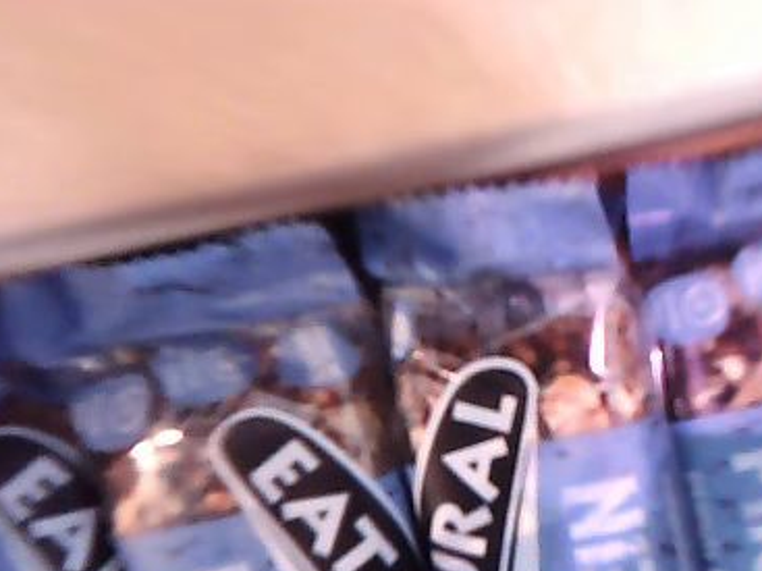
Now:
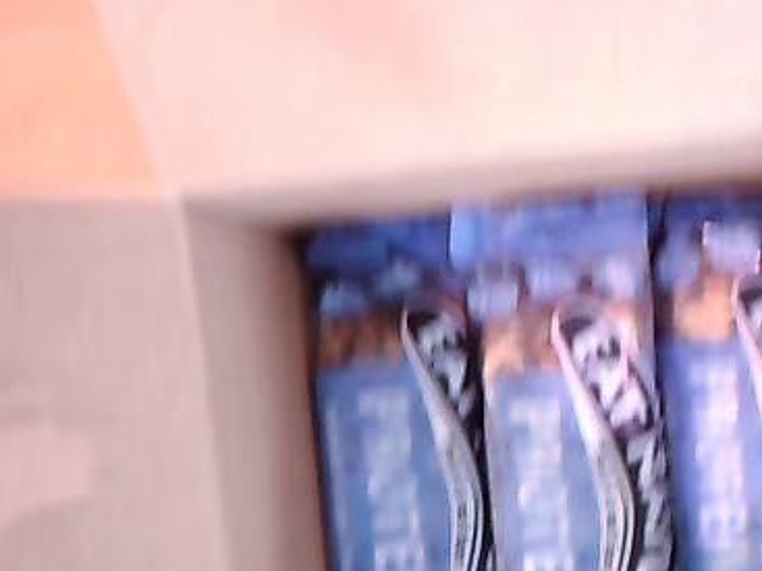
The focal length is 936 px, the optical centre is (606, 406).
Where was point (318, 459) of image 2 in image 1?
out of view
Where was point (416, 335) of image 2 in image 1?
out of view
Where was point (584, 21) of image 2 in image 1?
out of view
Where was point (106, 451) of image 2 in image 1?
out of view
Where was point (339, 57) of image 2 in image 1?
out of view
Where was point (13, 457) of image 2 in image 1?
out of view
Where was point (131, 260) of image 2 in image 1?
out of view
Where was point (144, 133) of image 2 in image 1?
out of view
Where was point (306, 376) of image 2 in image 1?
out of view
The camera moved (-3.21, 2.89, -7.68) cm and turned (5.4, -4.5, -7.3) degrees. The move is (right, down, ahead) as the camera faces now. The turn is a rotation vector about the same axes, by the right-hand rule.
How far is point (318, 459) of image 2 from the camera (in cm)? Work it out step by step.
In image 1: out of view, so can't triangulate
Depth ≈ 21.4 cm
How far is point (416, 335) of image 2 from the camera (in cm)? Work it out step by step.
In image 1: out of view, so can't triangulate
Depth ≈ 21.2 cm
